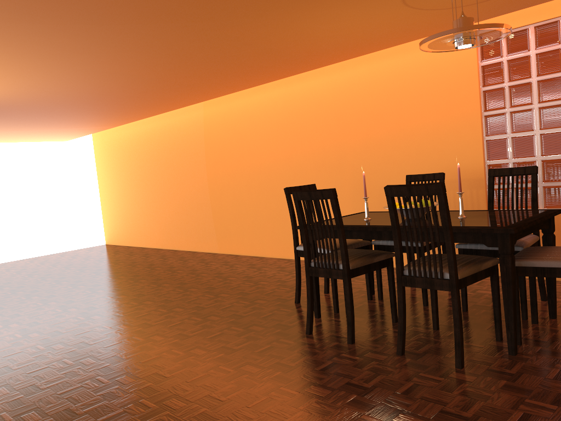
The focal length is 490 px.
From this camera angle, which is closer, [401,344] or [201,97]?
[401,344]

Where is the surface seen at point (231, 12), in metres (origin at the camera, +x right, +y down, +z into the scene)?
(-0.24, -0.98, 2.41)

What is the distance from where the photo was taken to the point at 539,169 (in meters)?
3.29

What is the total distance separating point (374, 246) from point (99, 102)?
2928mm

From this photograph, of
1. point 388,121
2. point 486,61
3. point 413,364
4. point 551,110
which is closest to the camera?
point 413,364

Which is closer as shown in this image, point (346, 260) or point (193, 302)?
point (346, 260)

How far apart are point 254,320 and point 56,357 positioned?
3.75ft

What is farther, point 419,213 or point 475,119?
point 475,119

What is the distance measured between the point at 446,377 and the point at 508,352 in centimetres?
38

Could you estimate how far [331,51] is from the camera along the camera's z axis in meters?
3.41

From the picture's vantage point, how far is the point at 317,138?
4597mm

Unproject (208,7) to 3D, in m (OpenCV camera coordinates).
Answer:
(-0.34, -0.96, 2.30)

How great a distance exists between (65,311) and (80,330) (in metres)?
0.67

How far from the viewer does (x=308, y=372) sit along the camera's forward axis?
219cm

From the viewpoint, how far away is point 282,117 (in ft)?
16.0

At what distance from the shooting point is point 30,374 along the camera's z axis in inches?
98.4

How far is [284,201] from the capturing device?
5011mm

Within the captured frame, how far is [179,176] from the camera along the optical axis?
6.29m

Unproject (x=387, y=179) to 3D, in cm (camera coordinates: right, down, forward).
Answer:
(90, -26, 412)

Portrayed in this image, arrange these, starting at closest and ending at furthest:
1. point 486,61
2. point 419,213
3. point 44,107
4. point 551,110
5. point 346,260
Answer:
point 346,260
point 419,213
point 551,110
point 486,61
point 44,107

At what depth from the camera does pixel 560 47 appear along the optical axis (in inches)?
122

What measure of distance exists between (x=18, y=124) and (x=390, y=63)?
161 inches

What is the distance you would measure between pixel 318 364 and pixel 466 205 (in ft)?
6.55
